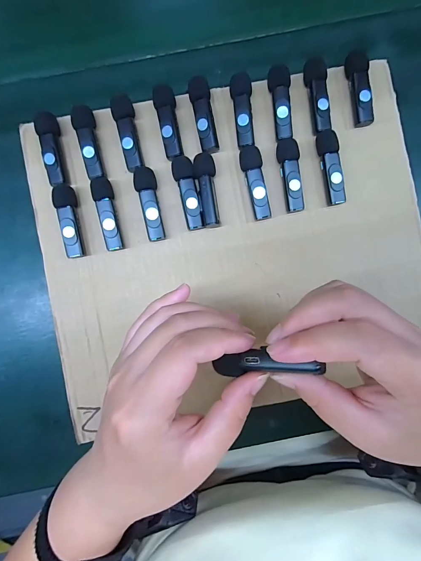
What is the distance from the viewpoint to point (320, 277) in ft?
0.913

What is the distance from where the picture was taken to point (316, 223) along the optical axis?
0.279 m

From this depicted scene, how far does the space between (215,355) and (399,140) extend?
0.888 feet

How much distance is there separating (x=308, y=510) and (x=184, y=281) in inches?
7.85

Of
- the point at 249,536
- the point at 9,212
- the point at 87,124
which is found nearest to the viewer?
the point at 249,536

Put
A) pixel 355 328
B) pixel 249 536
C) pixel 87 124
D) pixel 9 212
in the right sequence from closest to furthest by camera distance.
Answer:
pixel 355 328, pixel 249 536, pixel 87 124, pixel 9 212

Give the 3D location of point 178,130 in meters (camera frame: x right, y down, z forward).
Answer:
(-0.028, -0.135, 0.270)

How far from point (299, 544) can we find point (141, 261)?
0.783 ft

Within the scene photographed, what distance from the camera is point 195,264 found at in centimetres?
28.7

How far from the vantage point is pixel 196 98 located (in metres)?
0.266

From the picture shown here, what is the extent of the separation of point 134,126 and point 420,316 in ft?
1.025

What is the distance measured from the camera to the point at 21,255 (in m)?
0.315

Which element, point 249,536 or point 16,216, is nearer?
point 249,536

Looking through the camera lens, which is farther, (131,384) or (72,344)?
(72,344)

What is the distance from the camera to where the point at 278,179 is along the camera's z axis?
0.283 metres

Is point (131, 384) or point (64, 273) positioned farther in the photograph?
point (64, 273)

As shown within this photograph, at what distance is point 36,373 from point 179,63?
34.8 centimetres

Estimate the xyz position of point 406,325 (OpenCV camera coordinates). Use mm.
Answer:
(101, 23, 154)

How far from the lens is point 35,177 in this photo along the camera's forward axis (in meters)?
0.285

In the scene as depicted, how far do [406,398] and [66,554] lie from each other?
22.5 cm

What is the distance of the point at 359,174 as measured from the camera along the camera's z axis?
0.915 feet

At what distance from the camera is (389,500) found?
0.210 m

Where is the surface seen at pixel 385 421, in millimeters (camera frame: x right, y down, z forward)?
(89, 71, 154)
